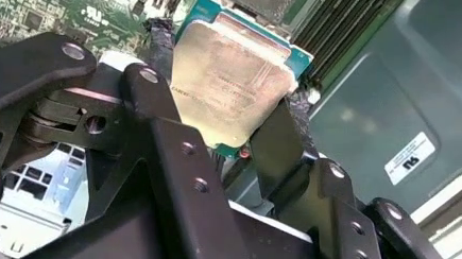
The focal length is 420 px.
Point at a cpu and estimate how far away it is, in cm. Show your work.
Location: (235, 87)
Opposite edges: (173, 48), (274, 108)
Span in the image = sqrt((274 - 173)^2 + (108 - 48)^2) = 117 px
Actual span ≈ 4.2 cm
Distance from the camera = focal length * actual span / span in the image = 420 * 4.2 / 117 = 15.1 cm
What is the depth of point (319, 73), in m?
0.319
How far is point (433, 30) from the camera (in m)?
0.256
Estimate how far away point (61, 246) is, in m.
0.063
